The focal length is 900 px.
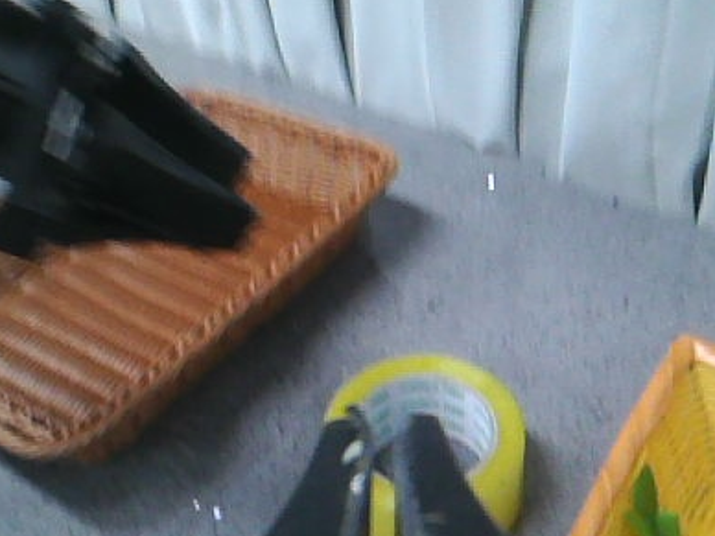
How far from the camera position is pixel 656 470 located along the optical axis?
0.456 meters

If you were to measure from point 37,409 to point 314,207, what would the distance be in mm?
256

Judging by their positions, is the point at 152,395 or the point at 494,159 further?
the point at 494,159

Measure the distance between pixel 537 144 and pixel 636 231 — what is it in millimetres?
120

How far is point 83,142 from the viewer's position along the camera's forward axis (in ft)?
1.014

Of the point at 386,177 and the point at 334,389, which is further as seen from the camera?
the point at 386,177

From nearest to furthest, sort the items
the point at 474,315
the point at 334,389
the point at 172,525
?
1. the point at 172,525
2. the point at 334,389
3. the point at 474,315

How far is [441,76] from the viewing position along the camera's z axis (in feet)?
2.484

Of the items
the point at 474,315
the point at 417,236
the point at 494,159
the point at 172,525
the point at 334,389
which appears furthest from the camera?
the point at 494,159

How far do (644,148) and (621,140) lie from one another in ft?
0.056

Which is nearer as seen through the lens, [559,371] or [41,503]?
[41,503]

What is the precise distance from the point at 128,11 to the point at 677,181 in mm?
635

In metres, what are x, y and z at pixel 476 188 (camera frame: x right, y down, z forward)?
(0.097, -0.065, 0.734)

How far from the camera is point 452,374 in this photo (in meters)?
0.519

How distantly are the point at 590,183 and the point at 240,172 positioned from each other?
1.343 feet

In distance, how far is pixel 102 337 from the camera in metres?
0.613

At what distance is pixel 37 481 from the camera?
53.8 cm

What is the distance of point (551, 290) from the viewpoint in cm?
63.6

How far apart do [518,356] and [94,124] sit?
0.358 m

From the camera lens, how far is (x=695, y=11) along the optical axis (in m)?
0.577

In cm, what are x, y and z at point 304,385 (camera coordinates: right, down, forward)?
(-3.4, 7.5, 58.1)

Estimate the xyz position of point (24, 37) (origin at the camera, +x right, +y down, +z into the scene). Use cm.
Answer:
(-11.4, -7.9, 31.0)

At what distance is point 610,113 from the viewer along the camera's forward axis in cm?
65.5
